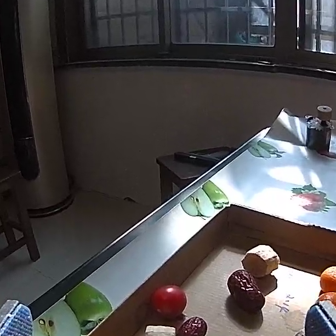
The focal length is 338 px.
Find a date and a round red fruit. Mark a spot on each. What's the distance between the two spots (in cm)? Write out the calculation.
Date: at (191, 331), depth ~ 25.9 cm
Round red fruit: at (168, 301), depth ~ 28.3 cm
Offset in the image plane ~ 2.7 cm
Depth offset = 28.3 - 25.9 = 2.4 cm
Total distance = sqrt(offset in the image plane**2 + depth offset**2) = sqrt(2.7**2 + 2.4**2) = 3.6 cm
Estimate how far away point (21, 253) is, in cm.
161.1
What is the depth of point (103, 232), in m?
1.786
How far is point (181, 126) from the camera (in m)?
1.622
